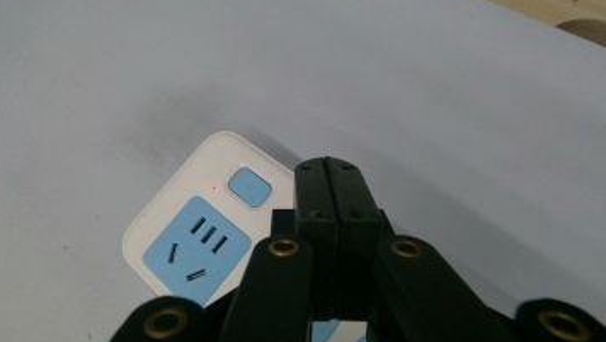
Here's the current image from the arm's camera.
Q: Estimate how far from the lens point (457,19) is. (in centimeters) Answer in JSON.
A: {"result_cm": 19.8}
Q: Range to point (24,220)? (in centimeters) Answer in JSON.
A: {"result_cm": 19.5}
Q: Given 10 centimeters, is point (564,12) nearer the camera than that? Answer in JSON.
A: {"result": false}
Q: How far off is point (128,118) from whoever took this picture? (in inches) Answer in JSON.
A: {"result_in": 8.2}
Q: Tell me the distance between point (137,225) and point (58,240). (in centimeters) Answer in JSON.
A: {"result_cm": 6.9}
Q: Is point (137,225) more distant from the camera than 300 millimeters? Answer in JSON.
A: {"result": false}
